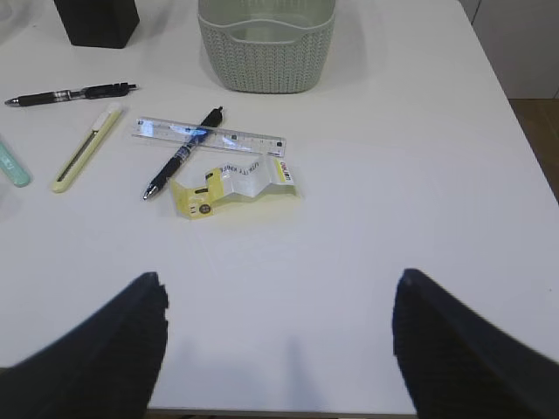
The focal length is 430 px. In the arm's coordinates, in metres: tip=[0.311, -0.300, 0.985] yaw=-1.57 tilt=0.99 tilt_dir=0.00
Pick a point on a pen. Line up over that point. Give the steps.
Pen: pixel (212, 121)
Going straight down, the gripper lands at: (271, 395)
Offset right in the picture: about -0.064 m
Offset up in the picture: about 0.281 m
Picture right, in the arm's axes = (cos(yaw), sin(yaw)) = (cos(-1.57), sin(-1.57)) = (0.001, -1.000)
Picture up, in the arm's axes = (-sin(yaw), cos(yaw)) = (1.000, 0.001)
Move = offset right * picture right + offset up * picture up = -0.064 * (0.001, -1.000) + 0.281 * (1.000, 0.001) = (0.281, 0.064) m
Goal = tip + move = (0.311, -0.300) + (0.281, 0.064) = (0.592, -0.236) m
Distance to move = sqrt(0.281^2 + 0.064^2) = 0.288 m
Lined up to begin with (within 0.02 m)? 0.288 >= 0.02, so no
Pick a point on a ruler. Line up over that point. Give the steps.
Ruler: pixel (163, 130)
Going straight down, the gripper lands at: (271, 395)
Offset right in the picture: about -0.115 m
Offset up in the picture: about 0.266 m
Picture right, in the arm's axes = (cos(yaw), sin(yaw)) = (cos(-1.57), sin(-1.57)) = (0.001, -1.000)
Picture up, in the arm's axes = (-sin(yaw), cos(yaw)) = (1.000, 0.001)
Move = offset right * picture right + offset up * picture up = -0.115 * (0.001, -1.000) + 0.266 * (1.000, 0.001) = (0.266, 0.115) m
Goal = tip + move = (0.311, -0.300) + (0.266, 0.115) = (0.577, -0.185) m
Distance to move = sqrt(0.266^2 + 0.115^2) = 0.290 m
Lined up to begin with (within 0.02 m)? 0.290 >= 0.02, so no
